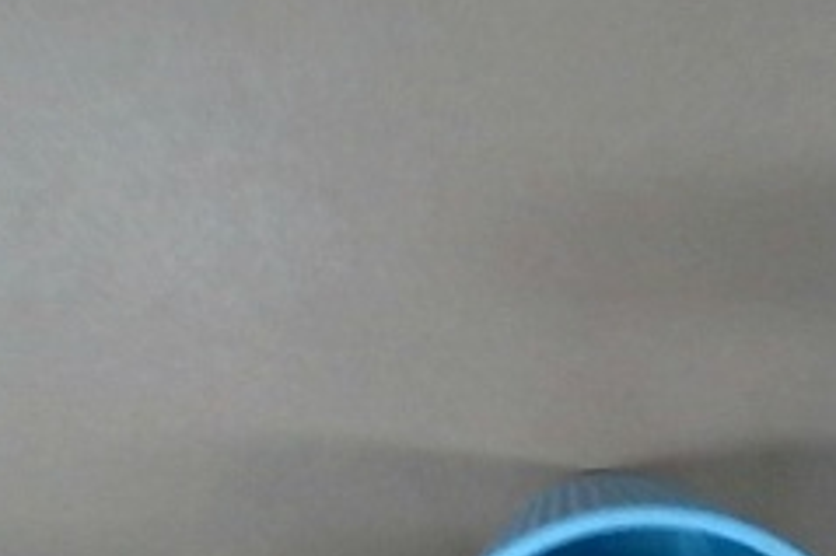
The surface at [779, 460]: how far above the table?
About 0 mm
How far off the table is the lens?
About 305 mm
